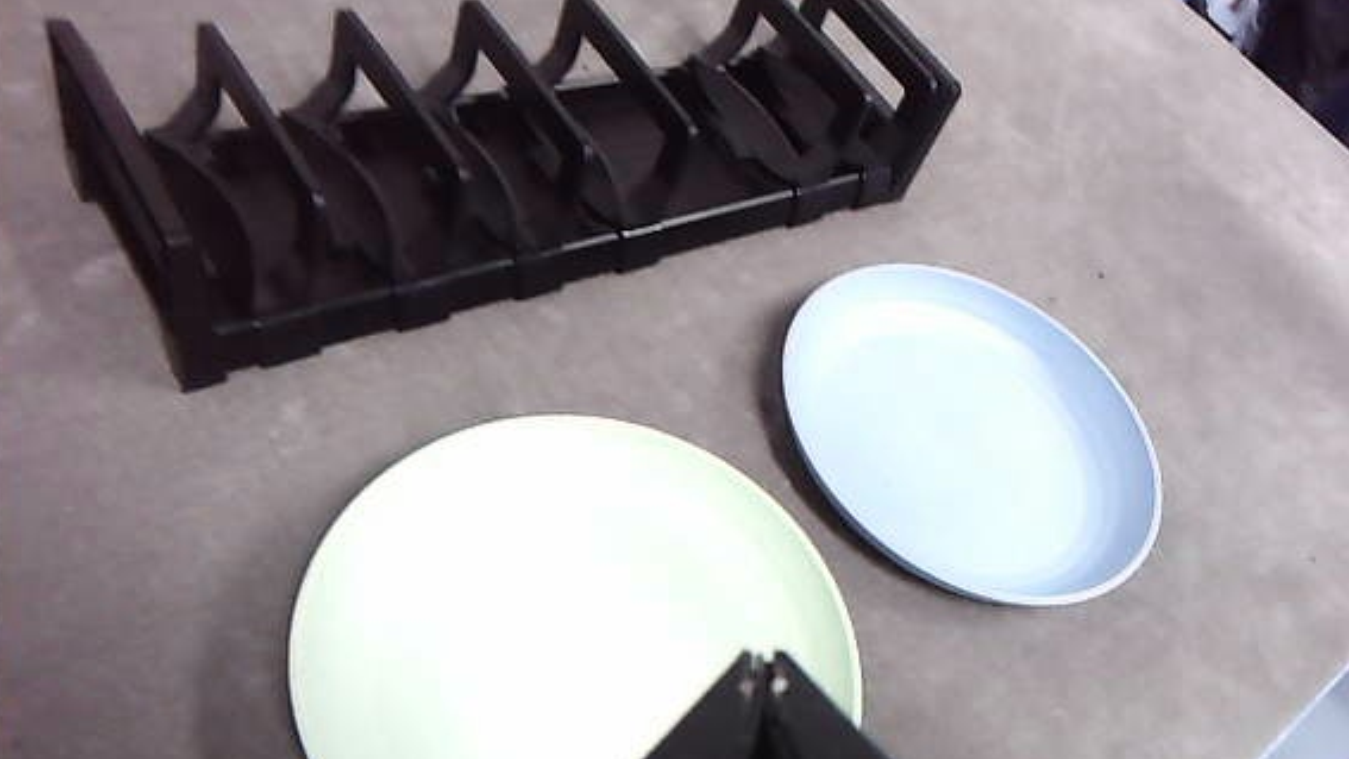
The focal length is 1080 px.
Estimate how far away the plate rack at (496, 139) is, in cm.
52.1
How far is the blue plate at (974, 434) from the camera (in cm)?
51.2
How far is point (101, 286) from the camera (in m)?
0.425
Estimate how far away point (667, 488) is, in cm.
44.0
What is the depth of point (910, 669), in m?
0.450
